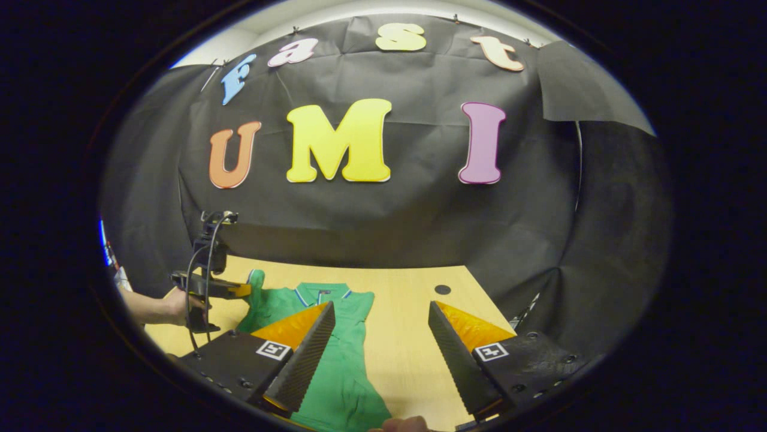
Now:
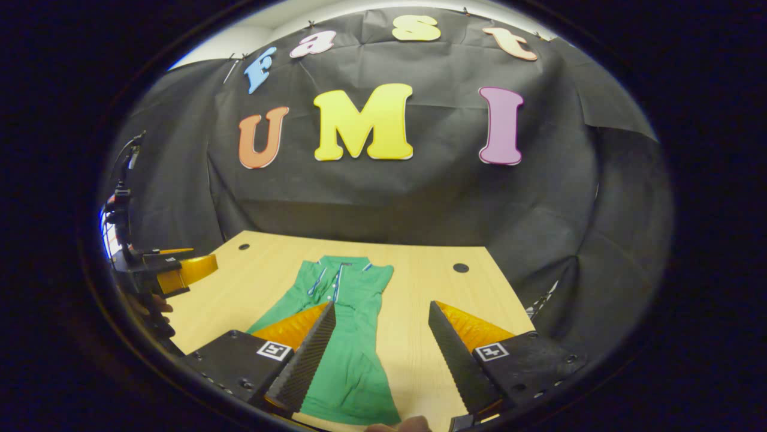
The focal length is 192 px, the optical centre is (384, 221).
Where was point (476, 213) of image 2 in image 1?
[455, 234]
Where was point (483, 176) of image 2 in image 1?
[462, 195]
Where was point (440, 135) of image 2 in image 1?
[419, 155]
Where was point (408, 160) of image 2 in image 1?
[385, 182]
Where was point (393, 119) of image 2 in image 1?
[370, 138]
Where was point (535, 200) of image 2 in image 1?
[514, 216]
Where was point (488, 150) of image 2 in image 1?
[468, 170]
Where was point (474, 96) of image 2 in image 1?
[456, 112]
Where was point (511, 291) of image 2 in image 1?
[494, 309]
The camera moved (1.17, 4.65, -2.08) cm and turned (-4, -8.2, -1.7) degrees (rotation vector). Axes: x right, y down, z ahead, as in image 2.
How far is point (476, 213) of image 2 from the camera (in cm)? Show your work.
Match in image 1: (455, 234)
Lens distortion: too large to triangulate
Depth ≈ 62.9 cm
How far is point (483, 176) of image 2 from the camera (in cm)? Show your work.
Match in image 1: (462, 195)
Lens distortion: too large to triangulate
Depth ≈ 55.9 cm
